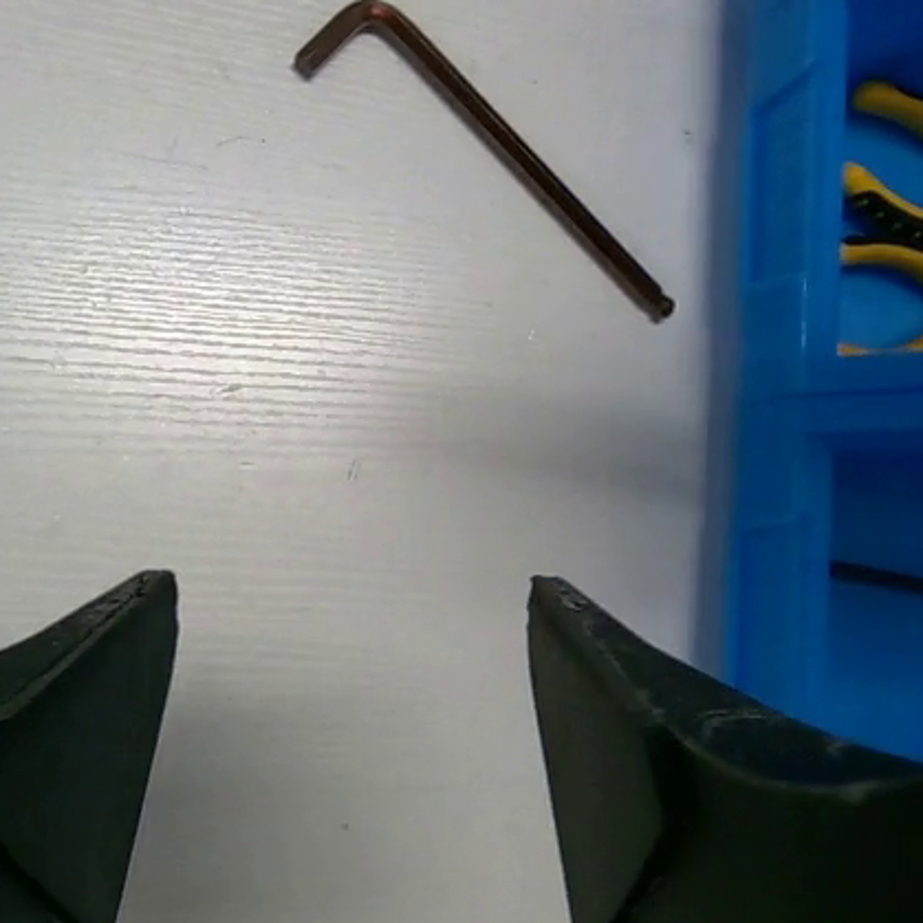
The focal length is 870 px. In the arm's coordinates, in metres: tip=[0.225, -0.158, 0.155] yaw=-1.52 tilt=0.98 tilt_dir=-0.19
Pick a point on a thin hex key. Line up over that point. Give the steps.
Thin hex key: at (379, 16)
Where the gripper would land: (223, 570)
Gap right in the image ~ 0.050 m
Gap up in the image ~ 0.190 m
Image right, in the arm's axes = (cos(yaw), sin(yaw)) = (cos(-1.52), sin(-1.52)) = (0.051, -0.999)
Image up, in the arm's axes = (-sin(yaw), cos(yaw)) = (0.999, 0.051)
Move = gap right * image right + gap up * image up = 0.050 * (0.051, -0.999) + 0.190 * (0.999, 0.051) = (0.192, -0.040) m
New position = tip + move = (0.225, -0.158) + (0.192, -0.040) = (0.417, -0.198) m
Distance to move = sqrt(0.192**2 + (-0.040)**2) = 0.196 m
Lined up before moving (within 0.02 m)? 0.196 >= 0.02, so no
